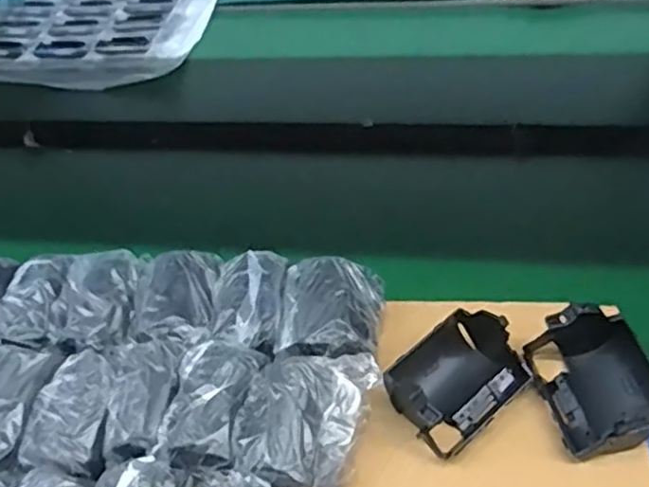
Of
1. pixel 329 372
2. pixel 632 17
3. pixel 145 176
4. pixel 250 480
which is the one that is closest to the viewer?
pixel 250 480

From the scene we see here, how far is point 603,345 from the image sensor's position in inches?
14.87

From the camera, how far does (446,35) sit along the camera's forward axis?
39.44 inches

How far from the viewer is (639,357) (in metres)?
0.358

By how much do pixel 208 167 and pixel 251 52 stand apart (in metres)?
0.258

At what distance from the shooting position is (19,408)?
354 millimetres

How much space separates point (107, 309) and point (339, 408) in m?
0.153

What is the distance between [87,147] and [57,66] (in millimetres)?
217

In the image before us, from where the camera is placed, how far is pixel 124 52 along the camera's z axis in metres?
0.945

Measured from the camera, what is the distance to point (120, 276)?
41.9 centimetres

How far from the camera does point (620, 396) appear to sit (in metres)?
0.348

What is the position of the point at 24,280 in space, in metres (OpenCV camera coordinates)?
(-0.190, 0.024, 0.425)

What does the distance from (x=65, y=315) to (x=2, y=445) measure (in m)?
0.088

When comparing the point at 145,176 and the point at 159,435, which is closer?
the point at 159,435

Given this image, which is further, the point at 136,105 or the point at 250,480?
the point at 136,105

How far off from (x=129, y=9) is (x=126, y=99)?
195 mm

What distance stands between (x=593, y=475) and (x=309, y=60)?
763 mm

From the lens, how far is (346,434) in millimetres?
339

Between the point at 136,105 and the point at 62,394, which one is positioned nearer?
the point at 62,394

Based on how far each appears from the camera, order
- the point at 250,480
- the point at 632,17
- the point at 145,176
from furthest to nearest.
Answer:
the point at 632,17 → the point at 145,176 → the point at 250,480

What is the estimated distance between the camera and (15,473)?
335mm

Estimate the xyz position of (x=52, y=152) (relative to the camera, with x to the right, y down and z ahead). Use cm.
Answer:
(-32.2, -10.6, 81.1)

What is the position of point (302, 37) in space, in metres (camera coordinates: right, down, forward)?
(-0.033, -0.296, 1.020)
